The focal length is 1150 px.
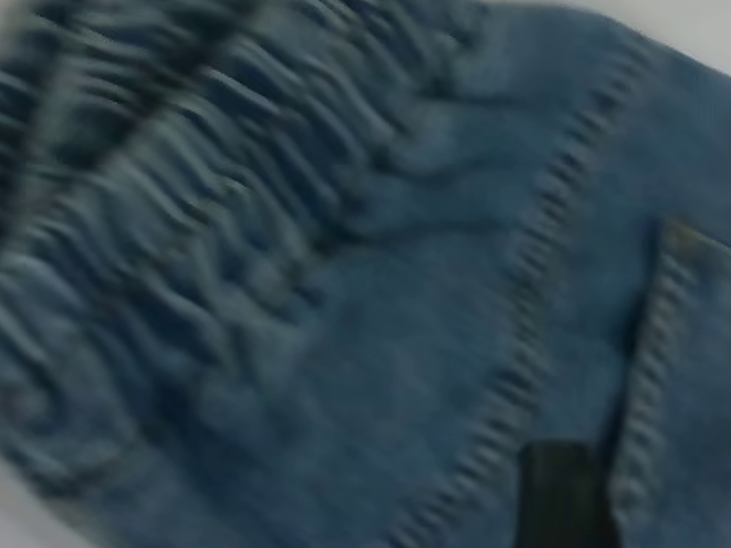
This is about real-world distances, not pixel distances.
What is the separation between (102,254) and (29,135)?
0.029 meters

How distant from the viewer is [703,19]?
1.274ft

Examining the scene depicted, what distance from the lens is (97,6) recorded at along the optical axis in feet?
0.816

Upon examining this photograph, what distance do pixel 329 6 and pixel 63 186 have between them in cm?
7.8

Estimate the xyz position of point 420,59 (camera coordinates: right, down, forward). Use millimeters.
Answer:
(14, -54, 291)

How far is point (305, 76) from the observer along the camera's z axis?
0.269 meters

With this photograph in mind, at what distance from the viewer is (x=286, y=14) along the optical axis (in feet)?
0.878

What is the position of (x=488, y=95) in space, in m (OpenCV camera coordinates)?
(0.032, -0.047, 0.303)

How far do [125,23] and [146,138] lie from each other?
2.6 centimetres

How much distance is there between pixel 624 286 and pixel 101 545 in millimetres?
154

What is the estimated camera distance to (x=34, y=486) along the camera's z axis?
235mm

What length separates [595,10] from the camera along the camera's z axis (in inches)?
14.03

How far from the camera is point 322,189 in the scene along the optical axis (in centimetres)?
27.1

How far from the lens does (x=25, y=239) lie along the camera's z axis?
231 mm

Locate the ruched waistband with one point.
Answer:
(182, 216)
